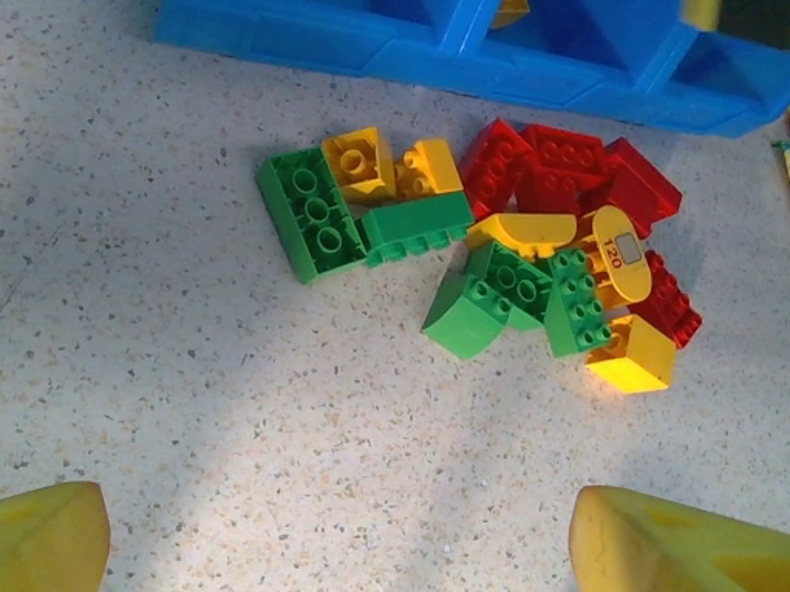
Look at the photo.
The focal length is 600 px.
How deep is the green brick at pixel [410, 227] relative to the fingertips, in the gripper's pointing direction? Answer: Roughly 22.2 cm ahead of the tips.
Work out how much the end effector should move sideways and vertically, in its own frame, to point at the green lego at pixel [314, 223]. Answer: To center the green lego at pixel [314, 223] on the tool axis, the gripper moves 1.2 cm left and 3.0 cm down.
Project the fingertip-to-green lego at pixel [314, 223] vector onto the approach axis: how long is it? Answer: 21.2 cm more.
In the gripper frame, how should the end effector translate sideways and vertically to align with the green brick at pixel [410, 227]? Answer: The gripper should go 3.6 cm right and 3.6 cm down.
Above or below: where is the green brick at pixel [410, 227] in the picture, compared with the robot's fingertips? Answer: In the picture, the green brick at pixel [410, 227] is above the robot's fingertips.
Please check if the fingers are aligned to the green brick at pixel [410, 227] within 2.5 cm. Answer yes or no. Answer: no
